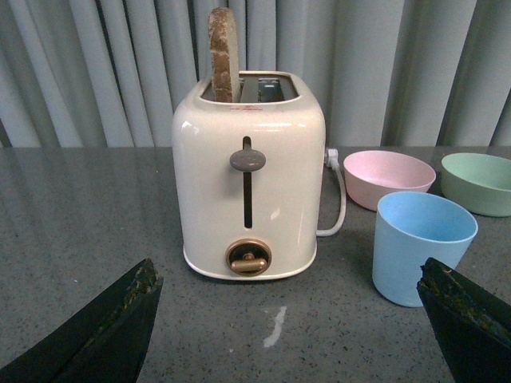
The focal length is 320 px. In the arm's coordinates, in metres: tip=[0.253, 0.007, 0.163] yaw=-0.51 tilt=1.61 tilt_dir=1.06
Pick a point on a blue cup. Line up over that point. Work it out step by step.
Blue cup: at (421, 246)
Spot straight below the gripper: below the image
Offset right in the image ≈ 0.117 m
Offset up in the image ≈ 0.112 m
Image right, in the arm's axes = (cos(yaw), sin(yaw)) = (cos(-0.51), sin(-0.51)) = (0.873, -0.488)
Image up, in the arm's axes = (-sin(yaw), cos(yaw)) = (0.488, 0.873)
Move = offset right × image right + offset up × image up = 0.117 × (0.873, -0.488) + 0.112 × (0.488, 0.873) = (0.157, 0.041) m
Target = tip + move = (0.253, 0.007) + (0.157, 0.041) = (0.410, 0.048) m
Distance to move = √(0.157² + 0.041²) = 0.162 m
Lined up already (within 0.02 m)? 0.162 ≥ 0.02, so no
